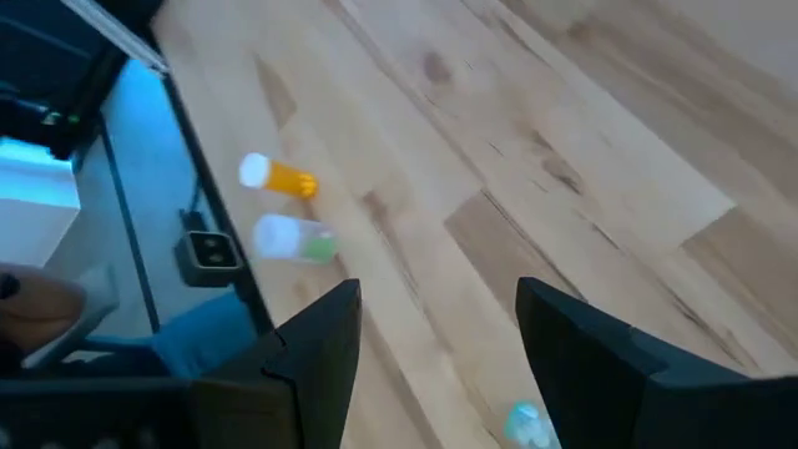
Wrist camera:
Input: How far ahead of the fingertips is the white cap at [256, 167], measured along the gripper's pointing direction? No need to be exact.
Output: The white cap at [256, 167] is 0.22 m ahead.
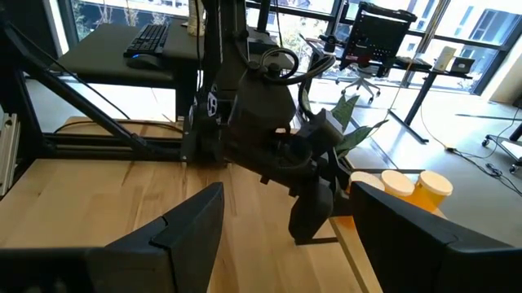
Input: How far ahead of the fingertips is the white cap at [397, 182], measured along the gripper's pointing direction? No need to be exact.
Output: The white cap at [397, 182] is 0.22 m ahead.
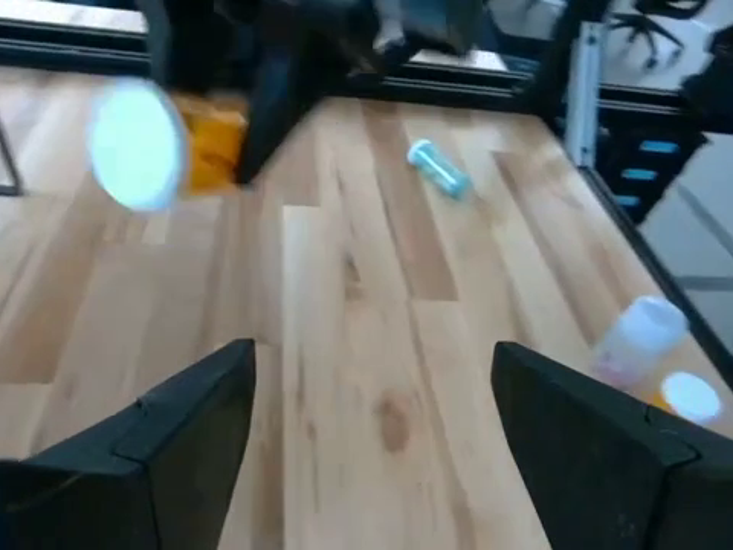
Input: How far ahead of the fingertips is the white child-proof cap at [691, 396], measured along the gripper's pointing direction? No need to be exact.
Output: The white child-proof cap at [691, 396] is 0.13 m ahead.
